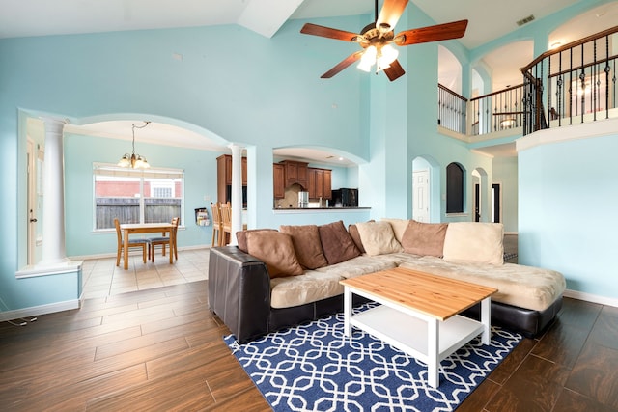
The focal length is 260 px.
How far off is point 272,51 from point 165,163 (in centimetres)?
389

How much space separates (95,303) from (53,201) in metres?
1.22

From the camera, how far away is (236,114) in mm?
3871

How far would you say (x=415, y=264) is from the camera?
9.87ft

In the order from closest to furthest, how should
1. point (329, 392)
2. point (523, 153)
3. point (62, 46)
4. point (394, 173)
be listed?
point (329, 392) < point (62, 46) < point (523, 153) < point (394, 173)

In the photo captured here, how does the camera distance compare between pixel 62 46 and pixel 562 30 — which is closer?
pixel 62 46

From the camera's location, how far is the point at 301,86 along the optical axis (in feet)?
14.8

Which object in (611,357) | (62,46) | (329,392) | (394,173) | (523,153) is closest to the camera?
(329,392)

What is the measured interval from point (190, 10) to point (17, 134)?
223 centimetres

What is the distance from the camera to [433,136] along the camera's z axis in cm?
538

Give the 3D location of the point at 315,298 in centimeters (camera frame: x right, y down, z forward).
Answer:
(6, 85, 242)

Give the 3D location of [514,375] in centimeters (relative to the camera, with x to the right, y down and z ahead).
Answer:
(133, 111, 171)

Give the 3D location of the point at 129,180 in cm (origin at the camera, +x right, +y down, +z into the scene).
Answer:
(-415, -58, 610)

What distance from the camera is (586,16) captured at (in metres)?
5.38

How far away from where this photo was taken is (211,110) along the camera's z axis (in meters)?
3.66

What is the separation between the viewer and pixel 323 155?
764 centimetres

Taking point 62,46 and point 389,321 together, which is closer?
point 389,321

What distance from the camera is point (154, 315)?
271cm

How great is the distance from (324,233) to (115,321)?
7.66 feet

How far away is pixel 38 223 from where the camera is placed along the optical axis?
4.60 meters

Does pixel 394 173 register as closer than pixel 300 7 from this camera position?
No

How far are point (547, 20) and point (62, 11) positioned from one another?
8.25 m

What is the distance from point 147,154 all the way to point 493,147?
26.7ft
